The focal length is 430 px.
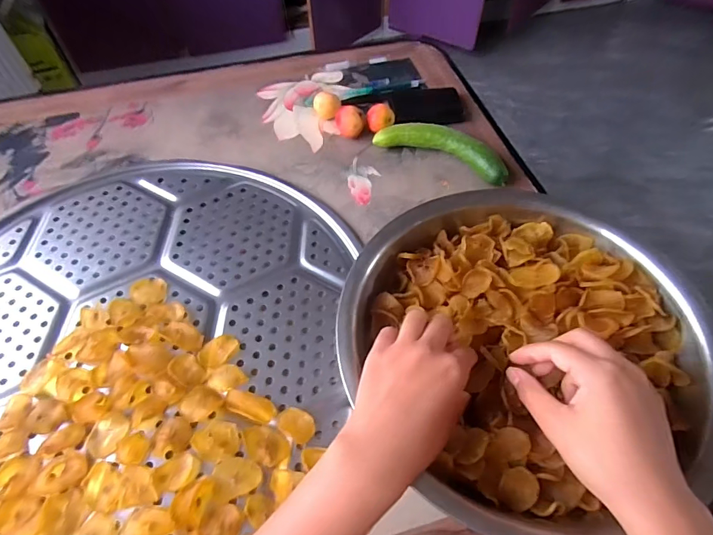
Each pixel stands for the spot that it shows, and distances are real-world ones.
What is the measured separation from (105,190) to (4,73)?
54.83 inches

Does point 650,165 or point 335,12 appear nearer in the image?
point 650,165

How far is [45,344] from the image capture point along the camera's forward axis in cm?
45.3

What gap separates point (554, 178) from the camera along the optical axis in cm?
146.2

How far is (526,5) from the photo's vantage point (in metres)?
1.997

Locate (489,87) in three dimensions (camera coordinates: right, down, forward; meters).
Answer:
(0.550, -0.743, 1.779)

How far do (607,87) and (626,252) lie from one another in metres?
2.113

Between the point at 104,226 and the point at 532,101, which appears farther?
the point at 532,101

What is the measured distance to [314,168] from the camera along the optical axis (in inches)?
23.45

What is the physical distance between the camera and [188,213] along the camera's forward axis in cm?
54.3

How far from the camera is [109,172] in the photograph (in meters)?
0.593

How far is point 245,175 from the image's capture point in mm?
580

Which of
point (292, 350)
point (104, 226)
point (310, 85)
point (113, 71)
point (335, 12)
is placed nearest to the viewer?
point (292, 350)

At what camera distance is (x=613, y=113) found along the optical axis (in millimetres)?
2088

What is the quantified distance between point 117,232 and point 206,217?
0.352 feet

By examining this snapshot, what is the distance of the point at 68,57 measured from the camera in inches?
68.83

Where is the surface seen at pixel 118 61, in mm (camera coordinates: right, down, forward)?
(-1029, -889, 1865)

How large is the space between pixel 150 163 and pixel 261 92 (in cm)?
21.0

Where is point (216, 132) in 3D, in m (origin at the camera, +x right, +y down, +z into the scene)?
(-0.207, -0.200, 0.638)

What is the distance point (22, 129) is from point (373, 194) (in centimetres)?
53.1

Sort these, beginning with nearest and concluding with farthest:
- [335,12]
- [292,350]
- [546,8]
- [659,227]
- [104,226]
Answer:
[292,350]
[104,226]
[659,227]
[546,8]
[335,12]

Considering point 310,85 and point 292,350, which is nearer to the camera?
point 292,350

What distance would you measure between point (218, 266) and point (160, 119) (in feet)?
1.026
